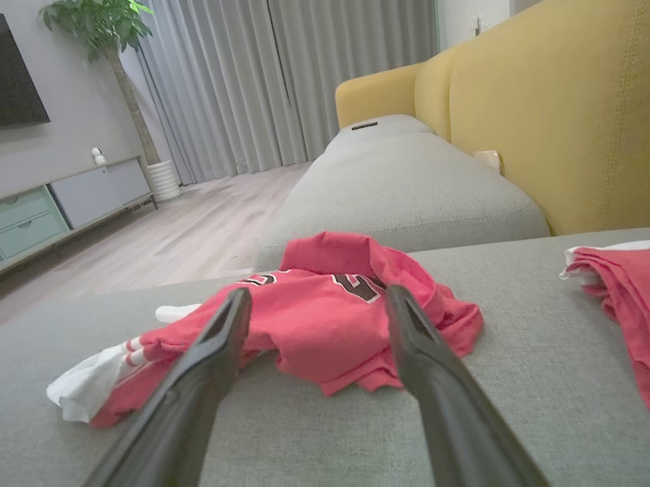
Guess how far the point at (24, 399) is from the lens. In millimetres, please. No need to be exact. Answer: 282 mm, roughly.
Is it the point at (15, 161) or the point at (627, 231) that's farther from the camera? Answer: My answer is the point at (15, 161).
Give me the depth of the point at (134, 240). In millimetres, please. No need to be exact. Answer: Depth: 2250 mm.
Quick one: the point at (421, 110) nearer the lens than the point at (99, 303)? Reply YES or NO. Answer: NO
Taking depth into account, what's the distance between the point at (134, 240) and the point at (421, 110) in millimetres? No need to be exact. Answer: About 2106 mm.
